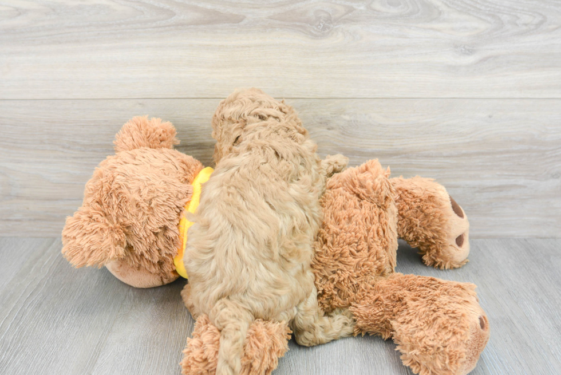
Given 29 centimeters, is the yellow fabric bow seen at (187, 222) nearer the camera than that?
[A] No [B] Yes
A
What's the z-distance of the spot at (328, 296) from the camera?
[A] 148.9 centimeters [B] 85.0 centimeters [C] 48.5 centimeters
C
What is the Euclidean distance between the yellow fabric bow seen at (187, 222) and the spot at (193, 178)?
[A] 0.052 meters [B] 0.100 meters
A
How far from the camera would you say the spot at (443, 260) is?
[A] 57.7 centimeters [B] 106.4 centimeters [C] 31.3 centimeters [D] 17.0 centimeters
A
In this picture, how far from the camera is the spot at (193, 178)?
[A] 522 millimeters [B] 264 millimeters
A
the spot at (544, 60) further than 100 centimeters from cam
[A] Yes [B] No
B
